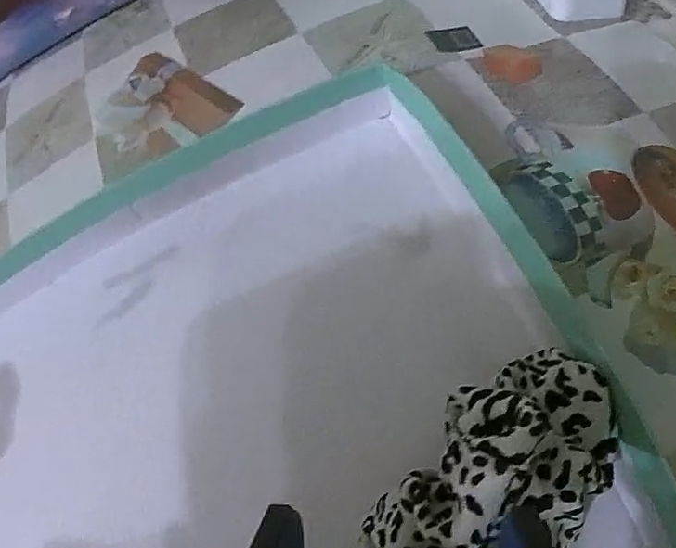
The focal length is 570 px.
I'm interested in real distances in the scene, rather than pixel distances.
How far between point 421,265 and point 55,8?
34.0 centimetres

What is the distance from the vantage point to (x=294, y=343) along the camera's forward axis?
0.208 metres

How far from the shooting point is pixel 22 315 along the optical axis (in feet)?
0.793

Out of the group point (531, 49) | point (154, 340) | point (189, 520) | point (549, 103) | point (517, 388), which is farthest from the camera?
point (531, 49)

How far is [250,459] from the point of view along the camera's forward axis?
7.46 inches

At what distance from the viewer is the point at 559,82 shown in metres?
0.257

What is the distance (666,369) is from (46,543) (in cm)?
24.8

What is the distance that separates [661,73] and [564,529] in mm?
237

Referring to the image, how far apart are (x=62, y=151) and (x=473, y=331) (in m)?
0.245

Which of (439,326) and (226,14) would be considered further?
(226,14)

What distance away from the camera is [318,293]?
21.6 cm

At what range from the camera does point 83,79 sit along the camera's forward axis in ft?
1.074

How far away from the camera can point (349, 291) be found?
21.3 centimetres

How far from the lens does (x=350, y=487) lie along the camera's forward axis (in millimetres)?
178

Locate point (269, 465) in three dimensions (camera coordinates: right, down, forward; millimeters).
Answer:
(-24, 65, 187)

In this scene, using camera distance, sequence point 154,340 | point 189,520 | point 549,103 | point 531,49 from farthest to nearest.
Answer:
1. point 531,49
2. point 549,103
3. point 154,340
4. point 189,520

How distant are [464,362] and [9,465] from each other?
19.4cm

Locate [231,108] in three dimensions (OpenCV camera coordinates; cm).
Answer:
(-5.4, -8.5, 27.9)

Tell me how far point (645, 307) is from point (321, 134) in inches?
6.03

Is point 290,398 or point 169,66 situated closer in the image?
point 290,398

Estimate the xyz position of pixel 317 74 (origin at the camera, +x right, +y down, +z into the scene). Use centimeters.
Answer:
(-1.2, -10.2, 27.9)

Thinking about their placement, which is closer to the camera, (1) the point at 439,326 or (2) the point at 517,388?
(2) the point at 517,388

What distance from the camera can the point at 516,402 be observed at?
0.143 meters
